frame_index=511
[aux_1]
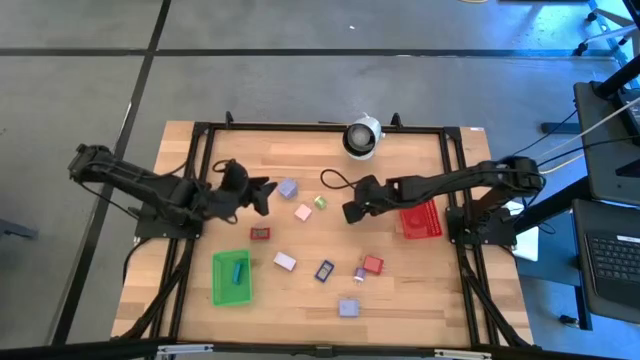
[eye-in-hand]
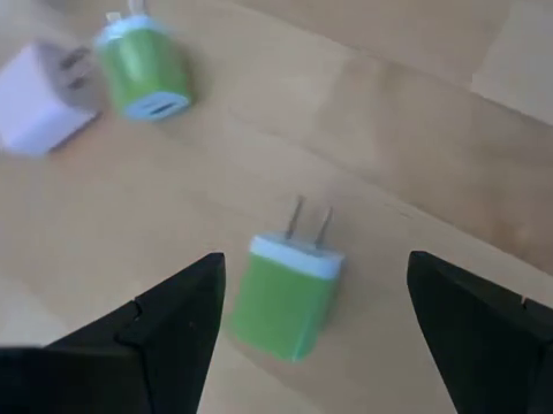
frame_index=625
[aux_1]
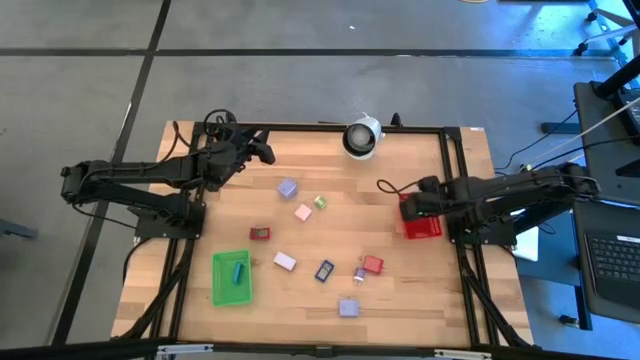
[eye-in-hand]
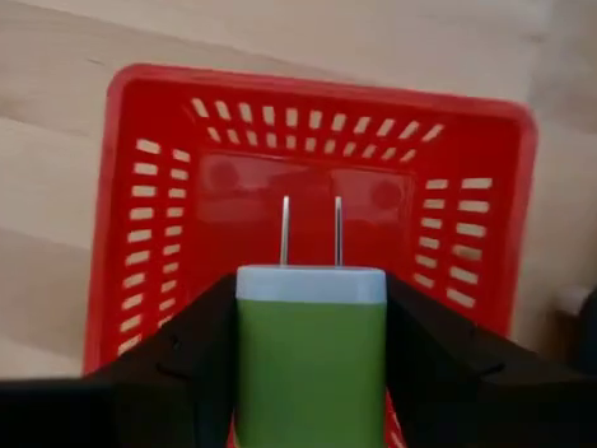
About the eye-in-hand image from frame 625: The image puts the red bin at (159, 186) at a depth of 14.1 centimetres.
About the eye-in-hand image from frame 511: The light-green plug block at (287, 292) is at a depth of 13.2 centimetres.
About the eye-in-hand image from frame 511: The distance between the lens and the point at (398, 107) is 14.7 centimetres.
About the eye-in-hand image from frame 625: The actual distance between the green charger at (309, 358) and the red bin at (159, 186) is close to 8.6 centimetres.
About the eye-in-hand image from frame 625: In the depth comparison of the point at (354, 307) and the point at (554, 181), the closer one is the point at (354, 307).
